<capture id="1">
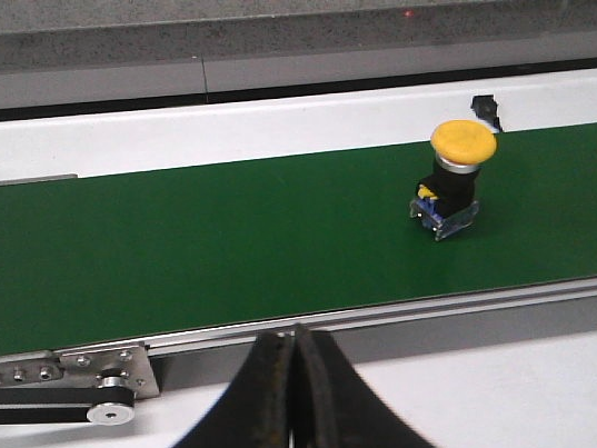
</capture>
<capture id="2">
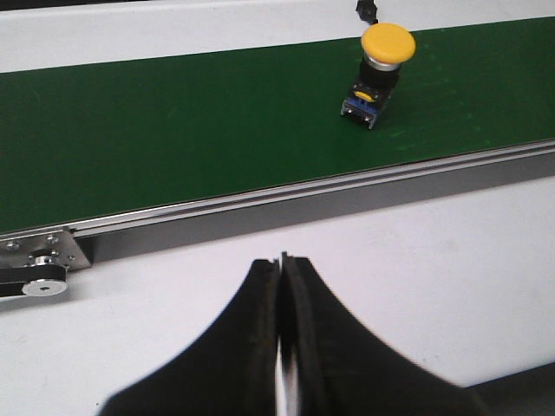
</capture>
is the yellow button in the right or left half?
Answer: Right
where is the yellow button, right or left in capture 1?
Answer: Right
